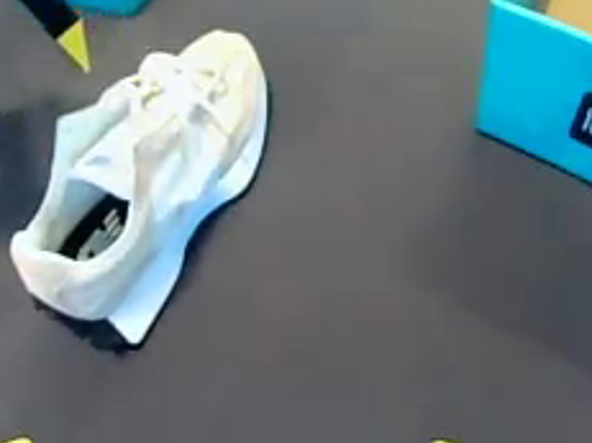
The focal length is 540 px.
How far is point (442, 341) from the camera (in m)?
0.357
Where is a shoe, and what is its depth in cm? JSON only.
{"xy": [149, 162], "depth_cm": 36.1}
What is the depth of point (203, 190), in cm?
40.8
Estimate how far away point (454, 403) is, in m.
0.338
